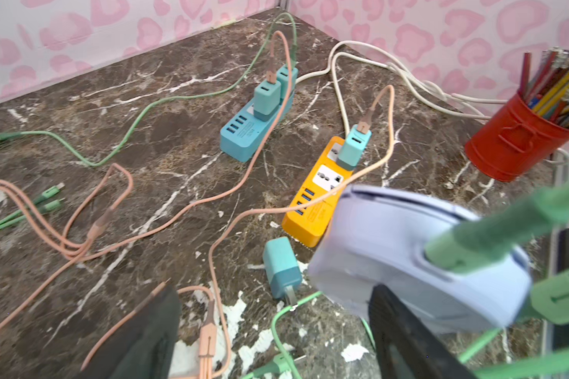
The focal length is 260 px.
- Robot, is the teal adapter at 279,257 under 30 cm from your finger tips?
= Yes.
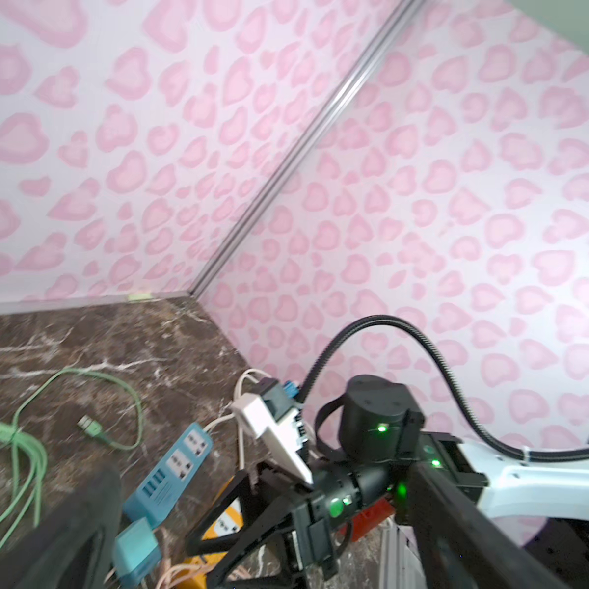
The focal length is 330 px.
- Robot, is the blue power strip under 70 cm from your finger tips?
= Yes.
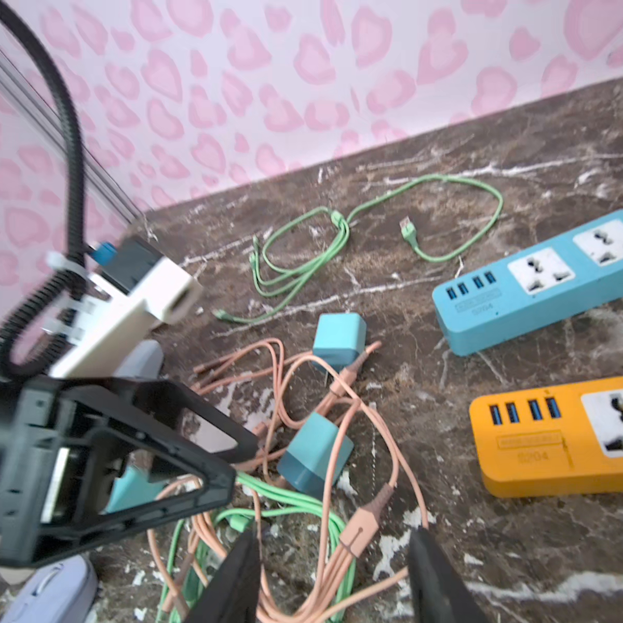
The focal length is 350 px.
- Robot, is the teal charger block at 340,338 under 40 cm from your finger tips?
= Yes.
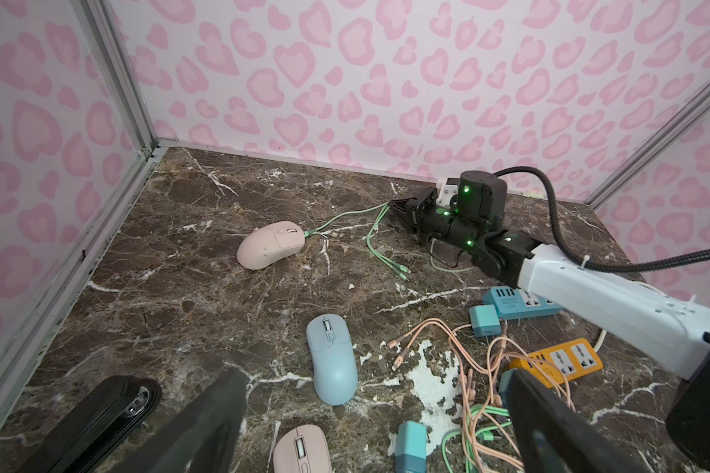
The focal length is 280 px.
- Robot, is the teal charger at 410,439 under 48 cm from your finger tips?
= Yes.
